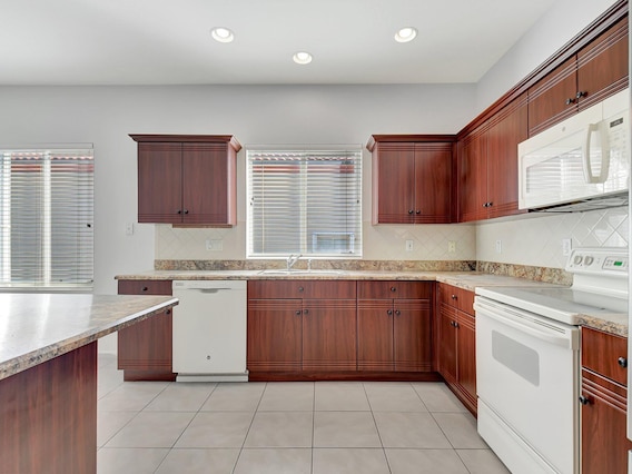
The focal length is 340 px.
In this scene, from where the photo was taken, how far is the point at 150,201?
3029 millimetres

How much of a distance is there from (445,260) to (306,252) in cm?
139

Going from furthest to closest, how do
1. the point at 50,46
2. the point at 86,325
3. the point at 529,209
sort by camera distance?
the point at 50,46, the point at 529,209, the point at 86,325

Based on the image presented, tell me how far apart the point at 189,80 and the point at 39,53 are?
119 cm

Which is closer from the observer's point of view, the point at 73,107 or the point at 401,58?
the point at 401,58

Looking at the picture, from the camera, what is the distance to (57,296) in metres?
1.45

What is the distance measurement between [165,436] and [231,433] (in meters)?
0.40

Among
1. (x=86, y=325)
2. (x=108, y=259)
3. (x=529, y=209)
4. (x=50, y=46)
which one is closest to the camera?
(x=86, y=325)

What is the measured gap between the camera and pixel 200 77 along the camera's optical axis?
324 centimetres

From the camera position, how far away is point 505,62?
2820 millimetres

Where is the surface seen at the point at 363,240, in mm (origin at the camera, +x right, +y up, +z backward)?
(477, -39, -3363)

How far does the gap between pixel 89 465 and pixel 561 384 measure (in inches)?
75.0

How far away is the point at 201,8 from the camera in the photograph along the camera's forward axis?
2296mm

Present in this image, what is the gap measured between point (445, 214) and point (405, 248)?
20.7 inches

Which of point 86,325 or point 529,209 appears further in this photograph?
point 529,209

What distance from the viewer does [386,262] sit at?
131 inches

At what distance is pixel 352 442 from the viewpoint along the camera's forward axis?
1968 millimetres

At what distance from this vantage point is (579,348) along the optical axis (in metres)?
1.25

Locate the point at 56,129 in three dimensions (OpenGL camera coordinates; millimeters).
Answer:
(-2628, 1087, -3429)

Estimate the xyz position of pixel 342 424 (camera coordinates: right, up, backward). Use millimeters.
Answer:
(170, -1211, -2162)

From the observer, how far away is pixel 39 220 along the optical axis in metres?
3.44

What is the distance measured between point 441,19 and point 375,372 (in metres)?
2.75

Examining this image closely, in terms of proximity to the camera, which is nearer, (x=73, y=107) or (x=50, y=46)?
(x=50, y=46)
